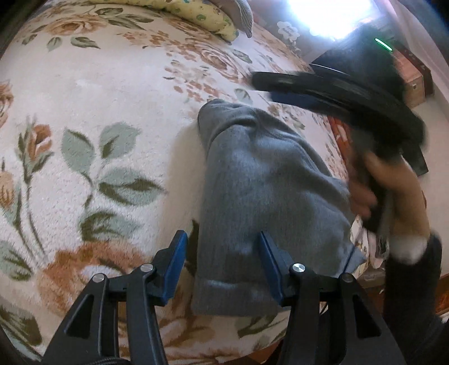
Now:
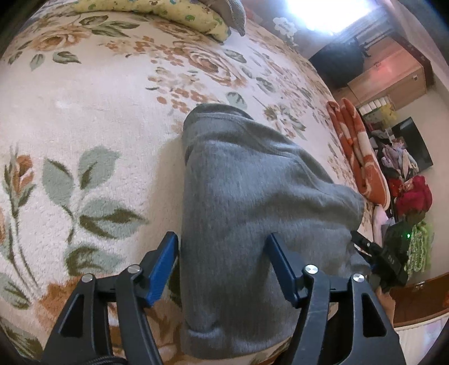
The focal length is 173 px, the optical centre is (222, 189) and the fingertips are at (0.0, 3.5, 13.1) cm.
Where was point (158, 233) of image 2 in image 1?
[176, 203]
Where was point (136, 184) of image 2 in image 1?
[156, 157]
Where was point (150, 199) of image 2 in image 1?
[169, 172]
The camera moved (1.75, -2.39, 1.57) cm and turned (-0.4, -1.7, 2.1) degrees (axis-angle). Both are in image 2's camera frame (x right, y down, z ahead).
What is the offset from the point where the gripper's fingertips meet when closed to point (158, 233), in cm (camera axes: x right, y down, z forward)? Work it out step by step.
Match in image 1: (176, 203)
Lens distortion: small
With the camera's turn undone = (176, 203) rotated by (0.4, 1.7, -2.1) degrees = (182, 203)
Shift in y = 203 - 233 = -30 px
Pixels from centre = 203 - 189 = 14 px
Depth = (focal length · move down - pixels from centre · move ahead) / shift = (173 · (-2.39) - 14 · 1.57) / (-30) = (-413.47 - 21.98) / (-30) = -435.45 / (-30) = 14.5 cm
Right of the camera ≈ -5.8 cm
Down from the camera ≈ 3.9 cm
From the fingertips = (right, down, depth) - fingertips = (-5.8, 3.9, 14.5) - (0.0, 3.5, 13.1) = (-5.8, 0.4, 1.4) cm
Would the fingertips close on that exact spot? no
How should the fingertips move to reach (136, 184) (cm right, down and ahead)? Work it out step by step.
Match in image 1: (156, 157)
Lens distortion: too large to triangulate
Depth ≈ 14.1 cm
Right of the camera ≈ -7.7 cm
Down from the camera ≈ -0.5 cm
From the fingertips = (right, down, depth) - fingertips = (-7.7, -0.5, 14.1) - (0.0, 3.5, 13.1) = (-7.7, -4.0, 1.0) cm
Would the fingertips close on that exact spot? no
